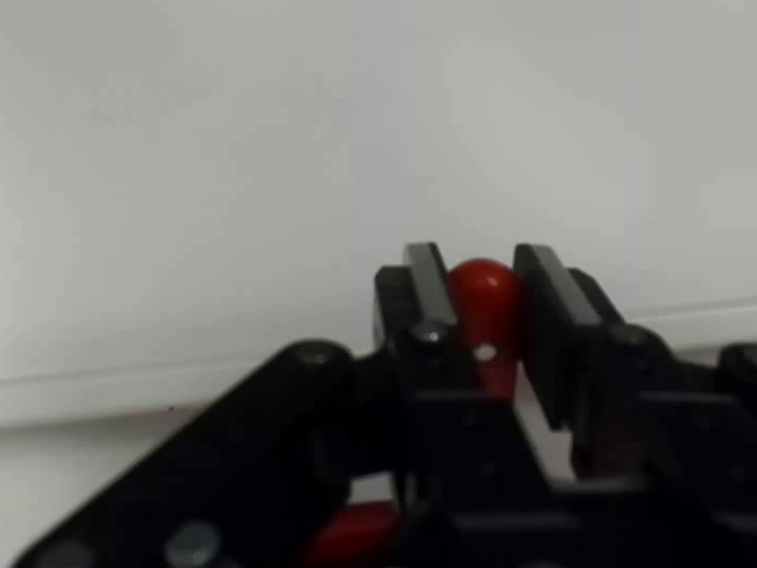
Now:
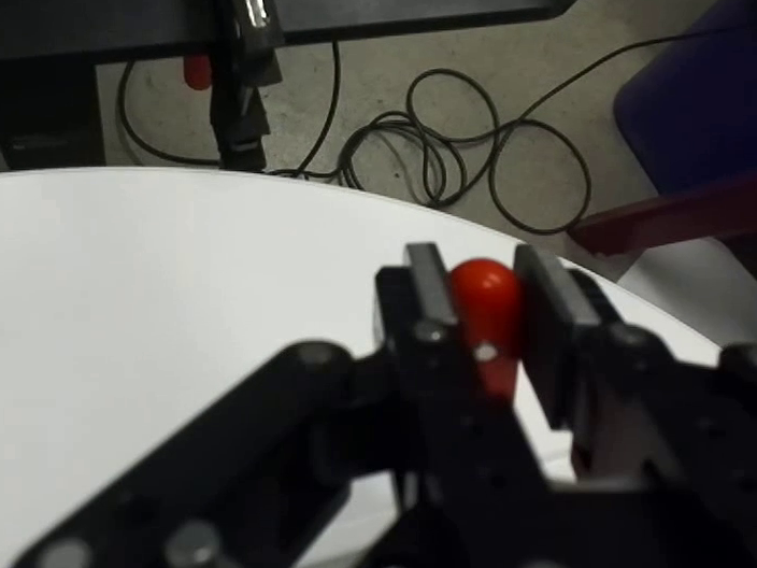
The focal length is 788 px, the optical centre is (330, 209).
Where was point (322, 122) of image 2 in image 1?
out of view
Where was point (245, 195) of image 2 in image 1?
out of view
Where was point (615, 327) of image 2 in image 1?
on the gripper
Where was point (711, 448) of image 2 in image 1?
on the gripper
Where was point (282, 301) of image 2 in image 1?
[751, 24]
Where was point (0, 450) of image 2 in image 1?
[417, 158]
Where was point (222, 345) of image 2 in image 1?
[673, 70]
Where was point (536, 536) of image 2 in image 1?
on the gripper
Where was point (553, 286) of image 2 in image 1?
on the gripper
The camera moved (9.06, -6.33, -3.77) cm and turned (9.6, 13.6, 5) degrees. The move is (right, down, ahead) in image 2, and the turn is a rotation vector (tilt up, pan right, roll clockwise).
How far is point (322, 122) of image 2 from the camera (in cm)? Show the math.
In image 1: out of view, so can't triangulate
Depth by eye ~ 115.7 cm
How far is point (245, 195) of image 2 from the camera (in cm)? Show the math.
In image 1: out of view, so can't triangulate
Depth by eye ~ 34.5 cm
